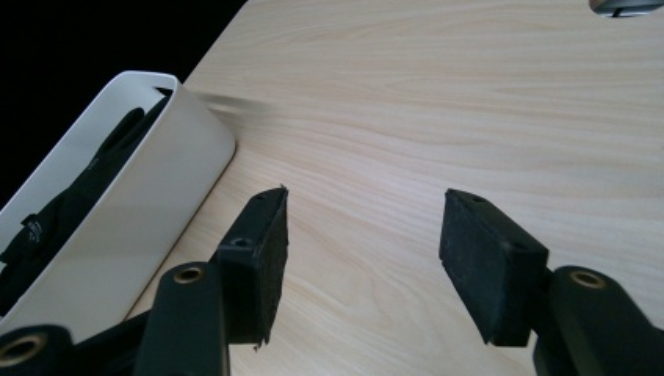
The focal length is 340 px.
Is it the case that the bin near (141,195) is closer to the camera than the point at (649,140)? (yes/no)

no

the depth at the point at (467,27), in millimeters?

306 millimeters

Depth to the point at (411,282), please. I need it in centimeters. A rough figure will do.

22 centimeters

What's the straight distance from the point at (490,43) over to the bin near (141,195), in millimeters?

332 millimeters

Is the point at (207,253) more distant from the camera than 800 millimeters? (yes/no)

no

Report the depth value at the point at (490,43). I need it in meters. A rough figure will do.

0.28 meters

